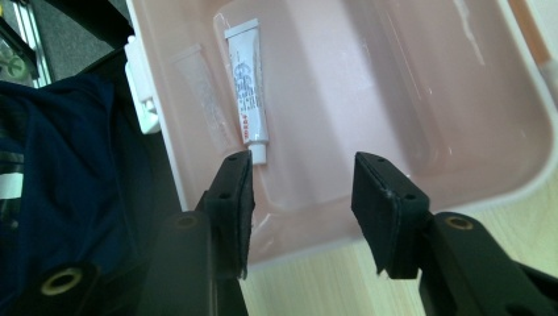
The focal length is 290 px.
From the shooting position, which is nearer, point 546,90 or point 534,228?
point 546,90

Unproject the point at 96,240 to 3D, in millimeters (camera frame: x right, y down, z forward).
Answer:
(-202, 92, 315)

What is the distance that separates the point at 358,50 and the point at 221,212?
0.719ft

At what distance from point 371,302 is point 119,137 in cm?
32.4

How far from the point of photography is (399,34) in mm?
240

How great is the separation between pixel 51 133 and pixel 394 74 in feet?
1.20

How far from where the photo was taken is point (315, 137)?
252mm

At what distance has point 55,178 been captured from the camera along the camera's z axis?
0.31m

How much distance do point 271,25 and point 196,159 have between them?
0.16 metres

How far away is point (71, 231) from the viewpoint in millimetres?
313

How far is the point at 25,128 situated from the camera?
325 mm

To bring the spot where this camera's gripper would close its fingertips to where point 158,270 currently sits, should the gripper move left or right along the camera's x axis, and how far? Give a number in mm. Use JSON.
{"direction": "left", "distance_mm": 32}

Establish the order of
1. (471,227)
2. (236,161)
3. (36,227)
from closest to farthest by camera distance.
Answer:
(471,227)
(236,161)
(36,227)

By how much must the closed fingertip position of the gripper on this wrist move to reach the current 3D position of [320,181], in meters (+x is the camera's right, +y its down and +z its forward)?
(0.028, 0.014, 0.139)

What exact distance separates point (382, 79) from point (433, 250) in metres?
0.20

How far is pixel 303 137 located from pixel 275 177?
0.141 feet

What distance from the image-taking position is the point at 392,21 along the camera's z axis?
241 millimetres

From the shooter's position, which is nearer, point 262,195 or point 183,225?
point 183,225

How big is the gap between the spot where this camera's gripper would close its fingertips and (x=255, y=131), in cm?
13.7

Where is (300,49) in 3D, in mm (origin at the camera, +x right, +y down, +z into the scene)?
(20, -97, 257)

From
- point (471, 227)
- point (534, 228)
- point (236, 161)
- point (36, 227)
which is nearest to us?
point (471, 227)

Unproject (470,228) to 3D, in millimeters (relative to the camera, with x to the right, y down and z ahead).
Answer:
(44, 16, 66)

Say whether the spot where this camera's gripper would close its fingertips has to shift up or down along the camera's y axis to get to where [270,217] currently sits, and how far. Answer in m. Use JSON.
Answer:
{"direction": "down", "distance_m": 0.048}

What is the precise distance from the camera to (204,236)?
0.07 m

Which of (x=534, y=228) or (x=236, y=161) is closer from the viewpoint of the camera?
(x=236, y=161)

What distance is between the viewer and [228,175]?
8.7 cm

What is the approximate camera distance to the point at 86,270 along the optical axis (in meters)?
0.06
